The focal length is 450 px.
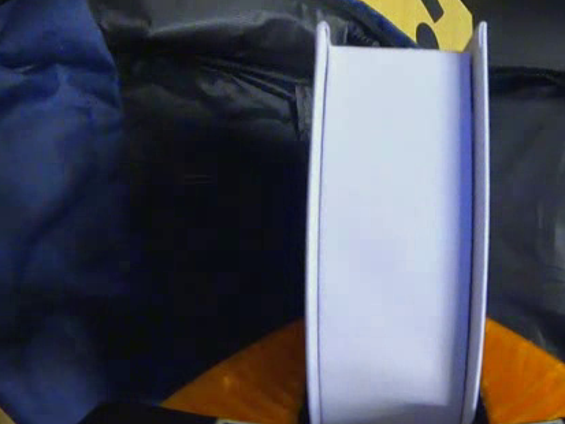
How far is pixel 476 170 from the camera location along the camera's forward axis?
0.291 ft

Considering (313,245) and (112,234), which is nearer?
(313,245)

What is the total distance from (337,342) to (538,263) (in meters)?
0.115

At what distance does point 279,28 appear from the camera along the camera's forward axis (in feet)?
0.573

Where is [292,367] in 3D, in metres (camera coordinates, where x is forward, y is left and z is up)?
(0.118, 0.000, -0.050)

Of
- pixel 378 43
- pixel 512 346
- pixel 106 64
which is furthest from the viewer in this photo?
pixel 378 43

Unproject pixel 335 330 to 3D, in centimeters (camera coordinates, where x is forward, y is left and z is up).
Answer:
(9.9, -1.1, -3.2)

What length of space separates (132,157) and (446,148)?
5.27 inches

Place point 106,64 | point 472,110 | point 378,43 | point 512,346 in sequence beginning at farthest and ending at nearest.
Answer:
point 378,43, point 106,64, point 512,346, point 472,110

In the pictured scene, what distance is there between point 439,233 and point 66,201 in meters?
0.136

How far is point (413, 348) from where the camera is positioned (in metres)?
0.096

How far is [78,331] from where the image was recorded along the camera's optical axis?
153 millimetres

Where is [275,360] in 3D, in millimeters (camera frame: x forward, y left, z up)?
(121, 4, -49)

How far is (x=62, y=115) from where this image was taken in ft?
0.486

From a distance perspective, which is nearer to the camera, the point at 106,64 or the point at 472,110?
the point at 472,110

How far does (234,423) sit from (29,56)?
5.72 inches

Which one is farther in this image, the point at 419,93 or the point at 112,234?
the point at 112,234

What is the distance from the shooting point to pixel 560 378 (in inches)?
3.60

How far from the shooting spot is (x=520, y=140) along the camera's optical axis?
0.529 ft

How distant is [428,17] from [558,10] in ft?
0.702

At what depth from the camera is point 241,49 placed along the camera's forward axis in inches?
7.17

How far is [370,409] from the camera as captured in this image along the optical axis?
0.325 ft
